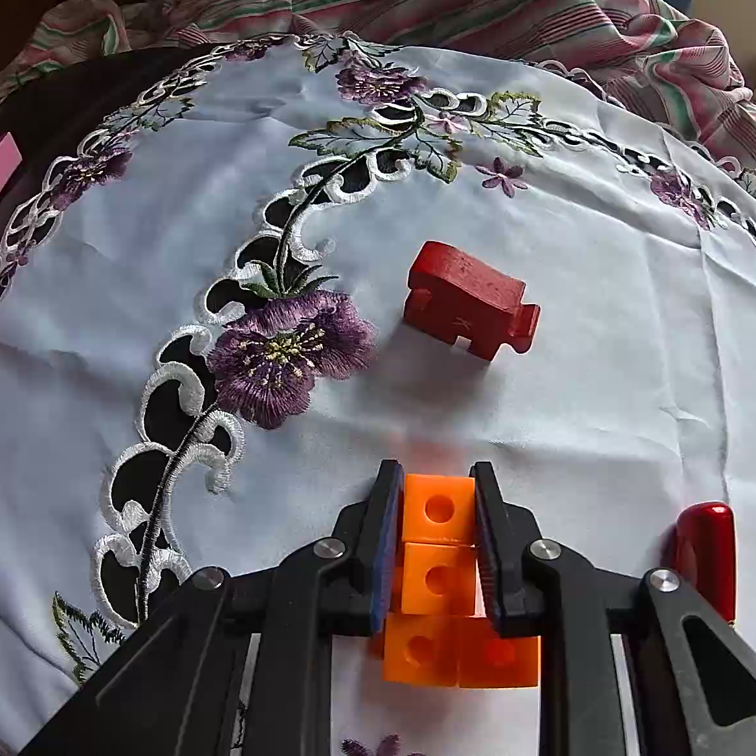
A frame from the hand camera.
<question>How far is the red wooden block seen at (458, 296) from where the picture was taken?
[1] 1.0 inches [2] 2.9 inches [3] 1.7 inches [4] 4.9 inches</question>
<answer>4</answer>
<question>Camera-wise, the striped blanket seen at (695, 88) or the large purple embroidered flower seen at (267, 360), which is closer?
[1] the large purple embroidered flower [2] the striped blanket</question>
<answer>1</answer>
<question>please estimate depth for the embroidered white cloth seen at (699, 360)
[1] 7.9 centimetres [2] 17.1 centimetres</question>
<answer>2</answer>
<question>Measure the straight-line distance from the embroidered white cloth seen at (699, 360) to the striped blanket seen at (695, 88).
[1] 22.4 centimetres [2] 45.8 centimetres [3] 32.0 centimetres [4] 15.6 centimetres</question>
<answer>3</answer>
